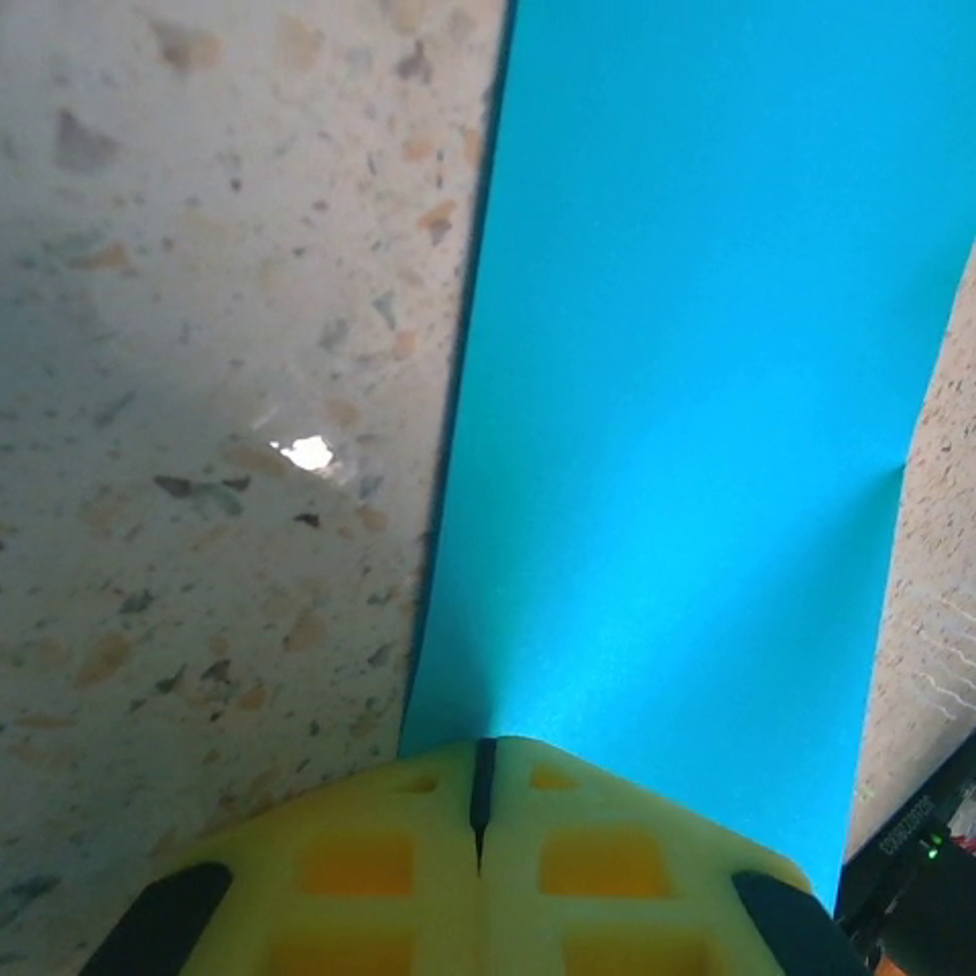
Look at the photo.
Q: in the gripper frame, how should the end effector translate to align with the teal paper sheet at pixel [741, 192]? Measure in centimeters. Round it. Digits only. Use signs: + is right and down.
Answer: (+2, -6)
